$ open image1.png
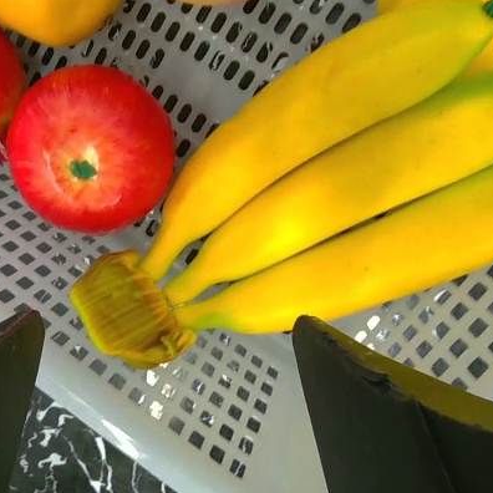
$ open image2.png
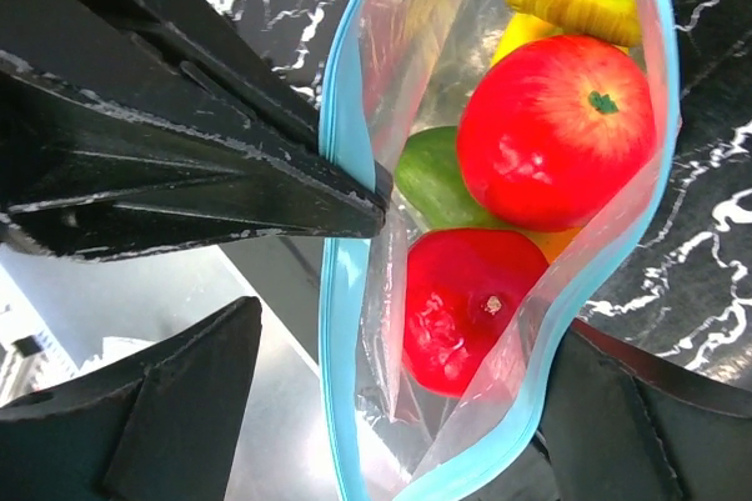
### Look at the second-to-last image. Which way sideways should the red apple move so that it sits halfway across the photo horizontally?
Right.

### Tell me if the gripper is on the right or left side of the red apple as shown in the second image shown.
Left.

